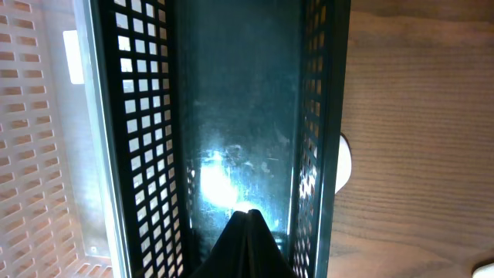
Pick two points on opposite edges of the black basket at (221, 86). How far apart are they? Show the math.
Real size: about 12.7 cm
Edge pixels: (108, 138), (338, 138)
Apparent size = 338 - 108 = 230 px
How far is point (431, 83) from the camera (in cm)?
19.0
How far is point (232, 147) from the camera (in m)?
0.216
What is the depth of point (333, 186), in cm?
13.9
